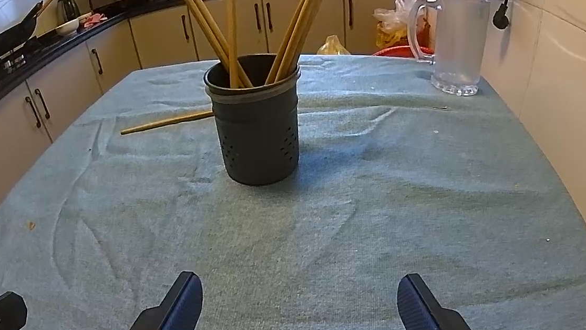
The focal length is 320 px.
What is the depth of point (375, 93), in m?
0.418
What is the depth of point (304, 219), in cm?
26.4
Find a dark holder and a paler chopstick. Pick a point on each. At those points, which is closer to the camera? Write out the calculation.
Dark holder: pixel (256, 120), depth ~ 25.2 cm
Paler chopstick: pixel (204, 113), depth ~ 40.6 cm
Comparison: 25.2 < 40.6
Closer to the camera: dark holder
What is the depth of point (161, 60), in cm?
149.6
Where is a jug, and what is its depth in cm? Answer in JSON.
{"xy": [461, 13], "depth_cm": 35.4}
